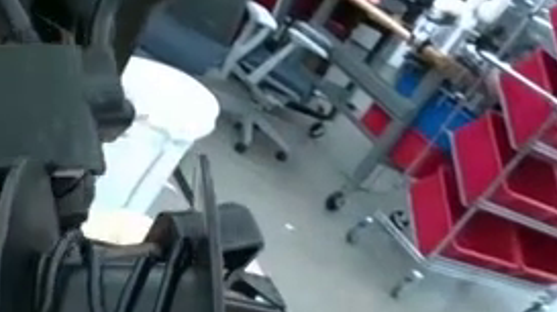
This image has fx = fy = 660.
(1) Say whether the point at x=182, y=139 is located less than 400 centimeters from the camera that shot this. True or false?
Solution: true
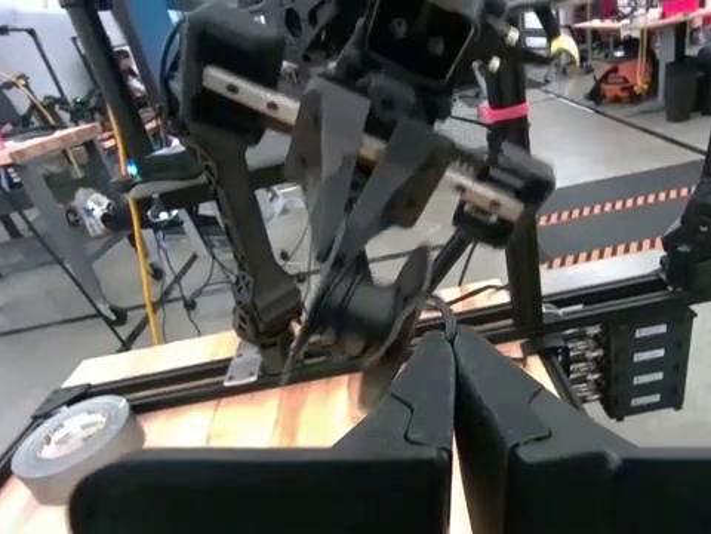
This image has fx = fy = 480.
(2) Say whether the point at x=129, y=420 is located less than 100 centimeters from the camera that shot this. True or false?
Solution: true
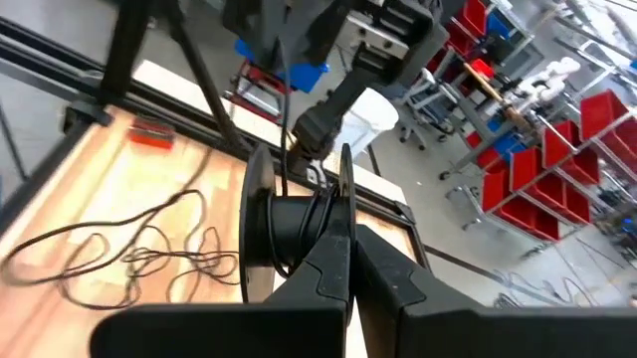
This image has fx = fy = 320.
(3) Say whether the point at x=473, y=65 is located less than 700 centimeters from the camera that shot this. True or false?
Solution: true
